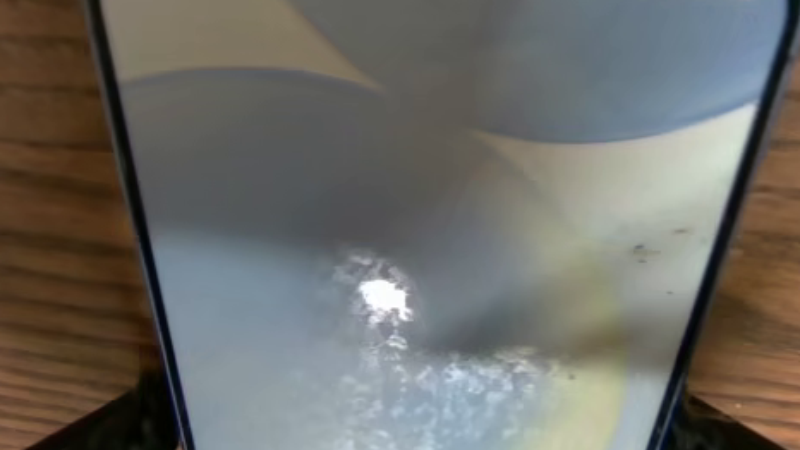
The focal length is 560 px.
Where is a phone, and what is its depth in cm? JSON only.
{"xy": [442, 100], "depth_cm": 6.3}
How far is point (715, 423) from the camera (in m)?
0.078
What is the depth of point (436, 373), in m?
0.082
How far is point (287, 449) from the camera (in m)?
0.091
